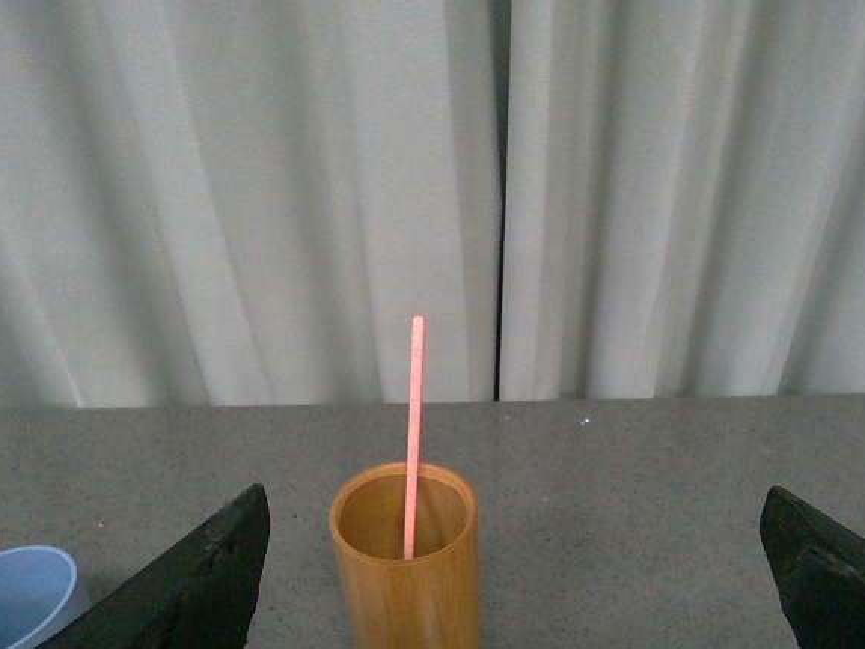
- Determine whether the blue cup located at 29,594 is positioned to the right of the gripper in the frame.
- nope
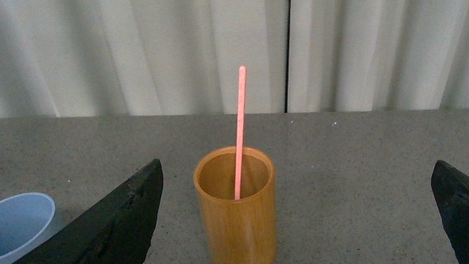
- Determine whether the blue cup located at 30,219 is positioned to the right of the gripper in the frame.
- nope
